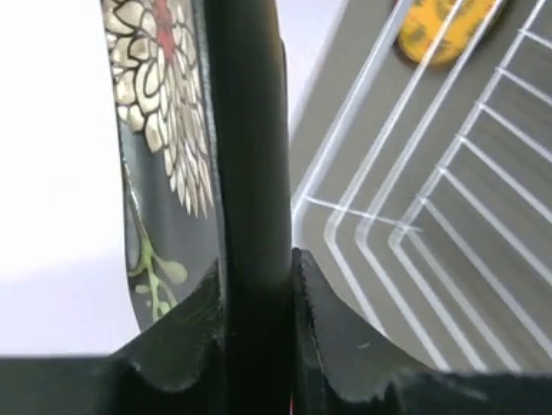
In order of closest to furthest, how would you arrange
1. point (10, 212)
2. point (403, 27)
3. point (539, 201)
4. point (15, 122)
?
point (539, 201), point (403, 27), point (15, 122), point (10, 212)

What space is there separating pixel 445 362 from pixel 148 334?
1.312 ft

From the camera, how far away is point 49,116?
0.633 meters

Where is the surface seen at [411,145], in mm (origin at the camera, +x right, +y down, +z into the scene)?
(127, -59, 526)

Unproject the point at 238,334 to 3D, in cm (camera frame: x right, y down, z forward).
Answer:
(-0.6, 2.1, 9.5)

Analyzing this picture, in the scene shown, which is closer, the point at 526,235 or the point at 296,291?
the point at 296,291

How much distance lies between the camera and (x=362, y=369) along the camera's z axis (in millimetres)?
73

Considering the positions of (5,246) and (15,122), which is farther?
(5,246)

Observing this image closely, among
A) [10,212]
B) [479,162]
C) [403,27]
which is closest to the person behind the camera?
[479,162]

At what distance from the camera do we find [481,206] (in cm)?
44.2

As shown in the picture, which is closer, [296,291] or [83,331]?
[296,291]

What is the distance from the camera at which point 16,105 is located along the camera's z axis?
2.015ft

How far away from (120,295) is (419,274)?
46.3 centimetres

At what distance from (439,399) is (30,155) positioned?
2.253 feet

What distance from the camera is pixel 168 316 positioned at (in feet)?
0.319

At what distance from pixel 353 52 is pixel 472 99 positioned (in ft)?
0.684

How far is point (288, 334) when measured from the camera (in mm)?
103

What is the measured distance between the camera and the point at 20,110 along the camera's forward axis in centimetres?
61.8

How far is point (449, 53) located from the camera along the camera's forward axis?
1.639 ft

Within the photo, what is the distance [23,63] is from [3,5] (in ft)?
0.208

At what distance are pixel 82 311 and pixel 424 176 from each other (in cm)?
51.9

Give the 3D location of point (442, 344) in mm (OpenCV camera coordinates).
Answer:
(132, 108, 450)

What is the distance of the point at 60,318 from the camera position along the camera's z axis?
0.774m
